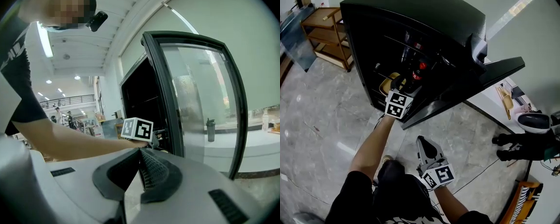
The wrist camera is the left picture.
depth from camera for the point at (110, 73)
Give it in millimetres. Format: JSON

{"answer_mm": 2144}

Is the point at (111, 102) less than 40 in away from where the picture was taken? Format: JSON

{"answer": false}

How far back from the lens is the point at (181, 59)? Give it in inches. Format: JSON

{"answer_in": 7.3}

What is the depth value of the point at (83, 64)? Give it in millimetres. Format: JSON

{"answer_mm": 2020}

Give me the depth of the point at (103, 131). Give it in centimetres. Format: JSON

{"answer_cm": 145.9}

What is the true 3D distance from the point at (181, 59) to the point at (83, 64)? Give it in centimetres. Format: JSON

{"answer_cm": 328.0}

